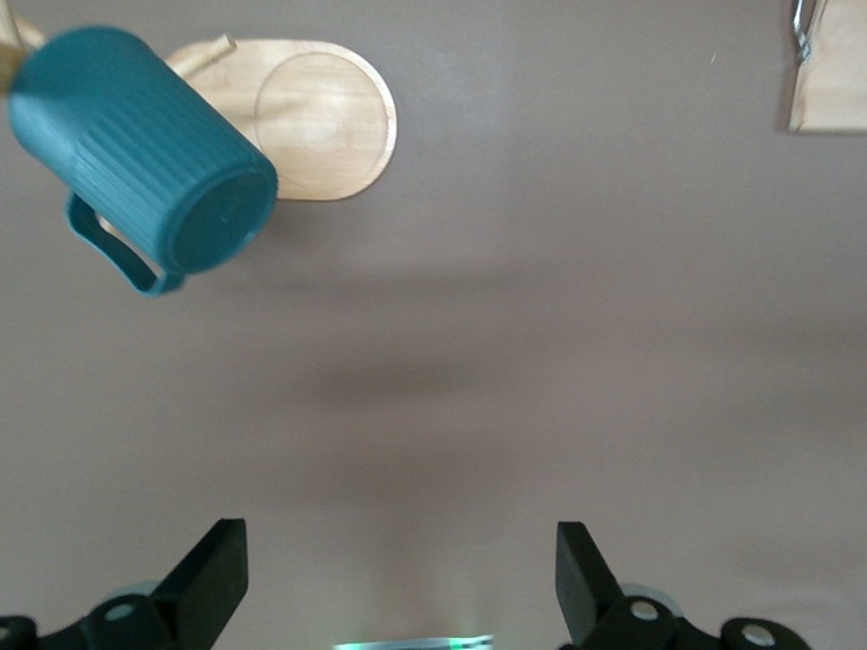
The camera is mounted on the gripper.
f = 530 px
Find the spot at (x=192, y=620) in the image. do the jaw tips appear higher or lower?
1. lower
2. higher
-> 2
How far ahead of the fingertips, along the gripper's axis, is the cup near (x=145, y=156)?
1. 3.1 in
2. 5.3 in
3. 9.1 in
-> 1
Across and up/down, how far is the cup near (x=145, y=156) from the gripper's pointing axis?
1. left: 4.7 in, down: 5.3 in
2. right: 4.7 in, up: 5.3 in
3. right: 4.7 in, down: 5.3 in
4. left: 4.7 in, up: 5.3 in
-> 4
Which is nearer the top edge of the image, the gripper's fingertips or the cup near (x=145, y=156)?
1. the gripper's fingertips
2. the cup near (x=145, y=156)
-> 2
